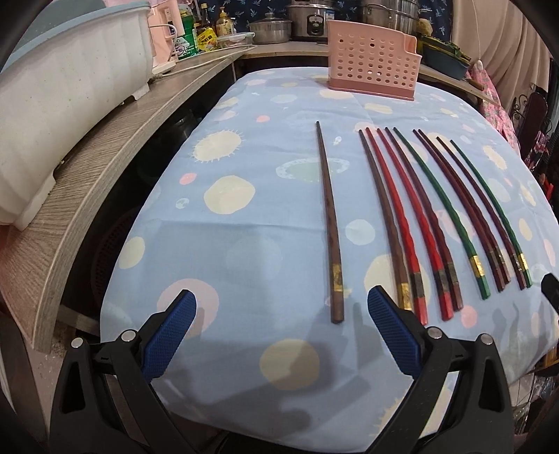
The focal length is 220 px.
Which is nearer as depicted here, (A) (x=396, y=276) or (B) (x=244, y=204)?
(A) (x=396, y=276)

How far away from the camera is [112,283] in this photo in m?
0.14

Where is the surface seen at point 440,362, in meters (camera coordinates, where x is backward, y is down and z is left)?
(-0.046, 0.046, -0.053)

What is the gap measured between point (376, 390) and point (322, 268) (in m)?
0.09

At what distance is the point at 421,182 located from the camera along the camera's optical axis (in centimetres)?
18.7

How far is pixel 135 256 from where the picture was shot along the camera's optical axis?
160mm

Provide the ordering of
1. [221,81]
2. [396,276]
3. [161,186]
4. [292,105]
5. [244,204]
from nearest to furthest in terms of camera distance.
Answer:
[396,276]
[244,204]
[161,186]
[292,105]
[221,81]

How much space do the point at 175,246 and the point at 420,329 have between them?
0.577 feet

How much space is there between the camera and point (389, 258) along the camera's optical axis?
0.474ft

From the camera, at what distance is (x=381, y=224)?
0.532 feet

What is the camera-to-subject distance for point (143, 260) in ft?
0.52

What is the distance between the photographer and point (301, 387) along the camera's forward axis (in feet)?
0.33

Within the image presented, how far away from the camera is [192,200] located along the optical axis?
19.1 cm

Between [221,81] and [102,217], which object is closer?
[102,217]

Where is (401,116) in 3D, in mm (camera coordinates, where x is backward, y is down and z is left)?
(-271, -176, -194)

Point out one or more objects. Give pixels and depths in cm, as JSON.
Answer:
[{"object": "pink perforated holder", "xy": [374, 68], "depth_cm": 28.8}, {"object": "lone brown chopstick", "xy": [328, 224], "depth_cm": 16.5}, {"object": "bench", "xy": [245, 384], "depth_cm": 10.2}]

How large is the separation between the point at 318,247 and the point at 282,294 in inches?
1.72

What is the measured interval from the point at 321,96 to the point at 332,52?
0.326 feet
